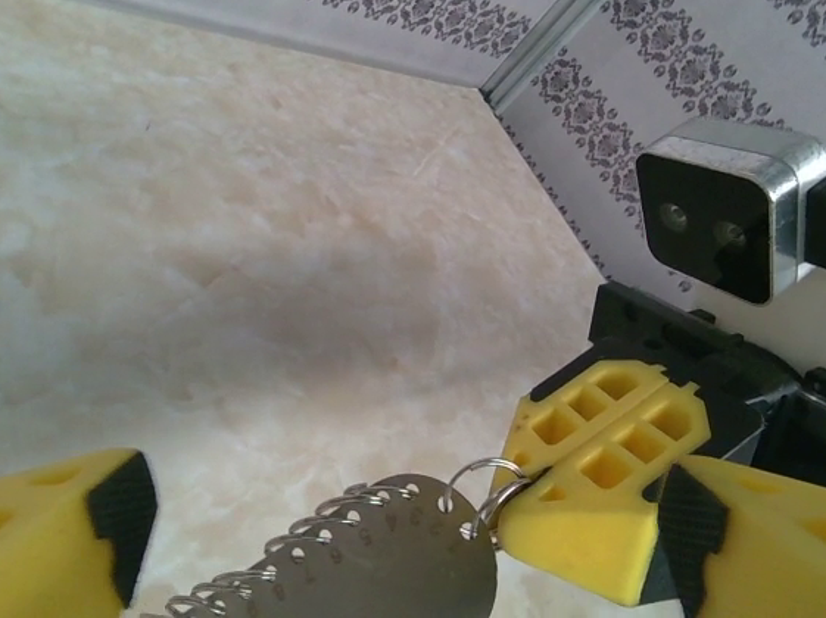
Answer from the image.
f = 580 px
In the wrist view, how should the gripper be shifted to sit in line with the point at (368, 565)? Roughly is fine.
left 8 millimetres, then down 40 millimetres
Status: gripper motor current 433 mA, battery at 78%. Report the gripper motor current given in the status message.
The gripper motor current is 433 mA.
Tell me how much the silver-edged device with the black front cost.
Can't tell from the photo.
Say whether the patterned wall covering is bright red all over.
No, it is pale with dark purplish-grey ornamental bands.
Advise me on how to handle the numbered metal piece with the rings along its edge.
Hold it by its flat faces and keep the small rings from snagging on anything.
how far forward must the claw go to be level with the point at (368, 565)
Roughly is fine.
approximately 14 millimetres
